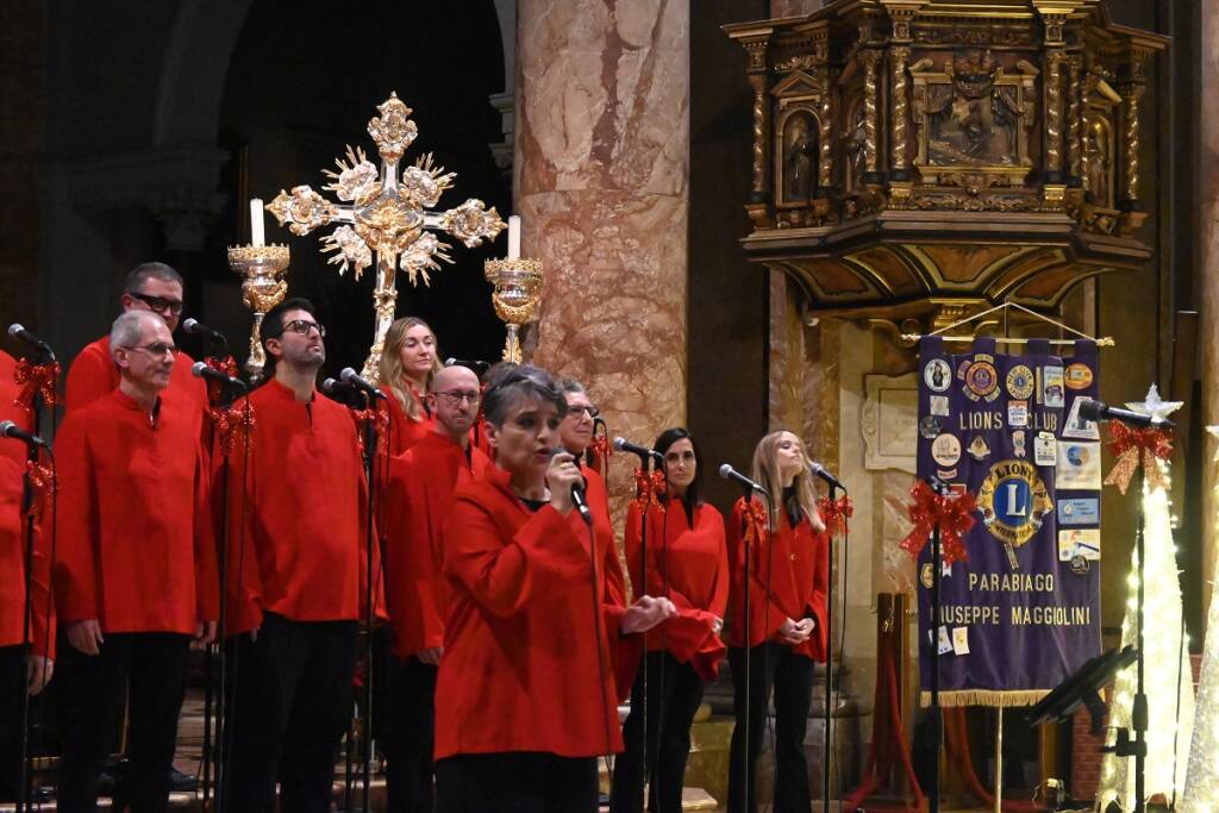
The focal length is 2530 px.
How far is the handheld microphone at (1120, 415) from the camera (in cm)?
610.0
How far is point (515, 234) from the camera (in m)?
11.971
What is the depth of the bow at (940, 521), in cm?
580.0
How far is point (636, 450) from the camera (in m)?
9.125
